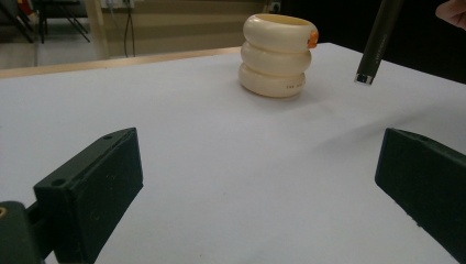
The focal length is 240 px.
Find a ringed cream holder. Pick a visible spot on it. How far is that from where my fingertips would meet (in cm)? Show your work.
Where the fingertips would meet: at (253, 148), depth ~ 11.4 cm
Ringed cream holder: at (281, 35), depth ~ 29.7 cm
Forward = object depth - fingertip depth = 29.7 - 11.4 = 18.3 cm
Right of the fingertips ~ 5.1 cm
Down from the fingertips ~ -12.8 cm
Total distance = sqrt(forward**2 + right**2 + down**2) = sqrt(18.3**2 + 5.1**2 + (-12.8)**2) = 22.9 cm
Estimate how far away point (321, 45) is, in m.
0.638
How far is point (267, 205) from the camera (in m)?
0.189
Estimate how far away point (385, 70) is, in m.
0.507
